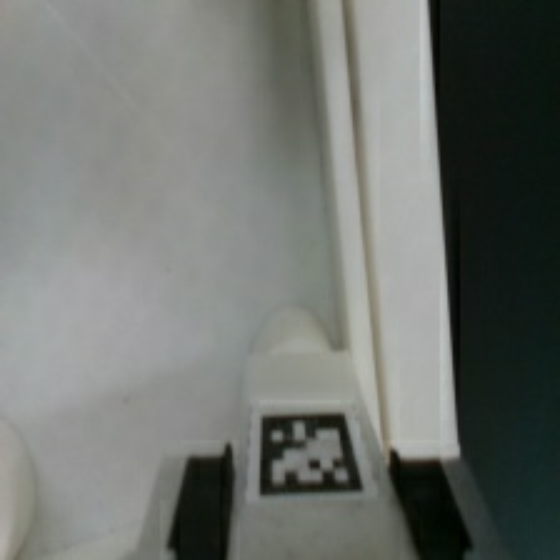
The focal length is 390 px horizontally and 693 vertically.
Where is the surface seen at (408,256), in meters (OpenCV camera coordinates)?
(0.037, -0.003, 0.118)

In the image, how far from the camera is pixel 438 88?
13.8 centimetres

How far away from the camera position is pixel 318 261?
0.470 ft

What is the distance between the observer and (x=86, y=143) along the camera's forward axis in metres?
0.137

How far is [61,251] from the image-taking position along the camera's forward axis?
141 mm

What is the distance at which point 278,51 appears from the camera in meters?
0.135

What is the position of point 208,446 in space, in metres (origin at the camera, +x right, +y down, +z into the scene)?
(-0.029, 0.036, 0.150)

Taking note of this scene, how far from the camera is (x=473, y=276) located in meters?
0.145

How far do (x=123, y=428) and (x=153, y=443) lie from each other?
11 mm

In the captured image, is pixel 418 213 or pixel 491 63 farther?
pixel 491 63

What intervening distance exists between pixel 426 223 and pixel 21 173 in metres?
0.135

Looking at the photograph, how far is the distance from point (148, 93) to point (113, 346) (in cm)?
5.3

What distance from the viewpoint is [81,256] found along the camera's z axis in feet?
0.462

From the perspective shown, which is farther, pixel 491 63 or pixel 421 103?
pixel 491 63

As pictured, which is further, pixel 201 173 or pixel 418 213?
pixel 201 173

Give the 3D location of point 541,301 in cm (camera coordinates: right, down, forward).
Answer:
(9.6, 0.5, 14.7)

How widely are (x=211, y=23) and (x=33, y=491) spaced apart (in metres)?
0.118

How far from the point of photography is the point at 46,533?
15.2 centimetres

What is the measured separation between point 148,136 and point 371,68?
0.076 m

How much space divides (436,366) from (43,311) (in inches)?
5.32

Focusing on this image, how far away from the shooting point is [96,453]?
149 mm
